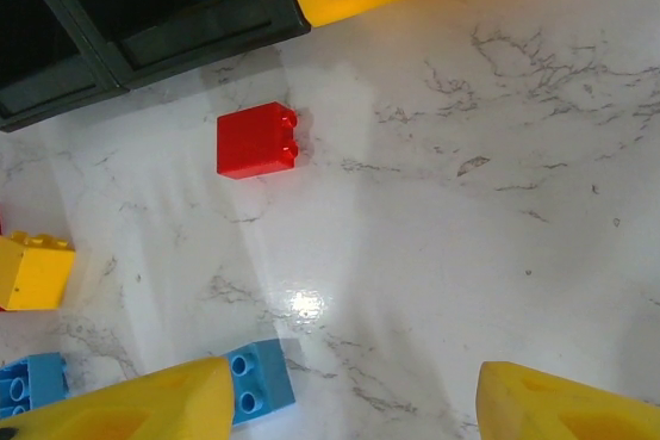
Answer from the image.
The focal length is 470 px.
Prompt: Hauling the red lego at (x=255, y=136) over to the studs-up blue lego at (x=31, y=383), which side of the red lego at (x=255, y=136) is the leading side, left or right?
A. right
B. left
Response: B

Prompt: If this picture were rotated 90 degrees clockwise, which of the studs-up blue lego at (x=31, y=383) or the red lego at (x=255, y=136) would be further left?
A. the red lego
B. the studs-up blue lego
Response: B

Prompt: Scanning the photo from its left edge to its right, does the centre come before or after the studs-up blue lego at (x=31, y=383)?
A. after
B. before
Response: A

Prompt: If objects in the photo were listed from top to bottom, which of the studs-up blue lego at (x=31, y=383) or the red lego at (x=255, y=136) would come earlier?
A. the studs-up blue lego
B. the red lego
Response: B

